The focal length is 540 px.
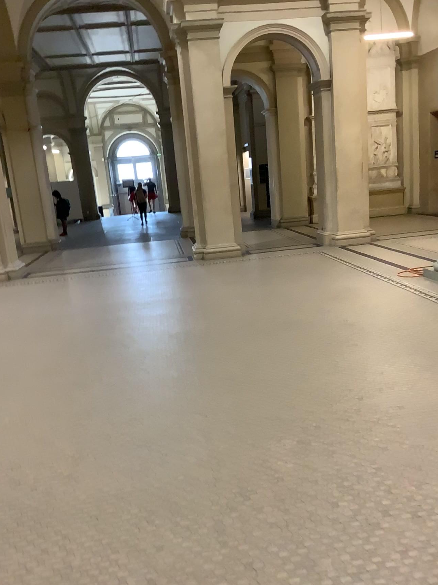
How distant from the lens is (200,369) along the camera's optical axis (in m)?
4.46

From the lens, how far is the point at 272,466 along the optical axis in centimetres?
289

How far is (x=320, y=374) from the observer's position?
13.5 feet

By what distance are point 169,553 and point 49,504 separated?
0.78m

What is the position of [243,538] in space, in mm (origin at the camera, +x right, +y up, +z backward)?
(109, -1064, -2349)

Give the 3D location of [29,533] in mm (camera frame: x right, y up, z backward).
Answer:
(-880, -1118, -2532)

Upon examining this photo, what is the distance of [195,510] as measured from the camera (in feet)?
8.45

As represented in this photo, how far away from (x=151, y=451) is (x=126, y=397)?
35.1 inches

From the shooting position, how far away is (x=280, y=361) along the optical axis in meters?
4.48

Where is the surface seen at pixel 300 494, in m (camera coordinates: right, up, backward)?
(0.39, -0.98, -2.63)

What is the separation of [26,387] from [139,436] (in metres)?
1.43

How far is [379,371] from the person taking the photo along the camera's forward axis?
13.4ft

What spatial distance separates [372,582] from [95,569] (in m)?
1.11

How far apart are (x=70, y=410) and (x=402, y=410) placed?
7.41ft

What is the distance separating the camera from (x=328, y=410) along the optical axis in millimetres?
3514

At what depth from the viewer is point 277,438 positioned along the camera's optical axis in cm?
320

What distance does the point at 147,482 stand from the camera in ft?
9.38
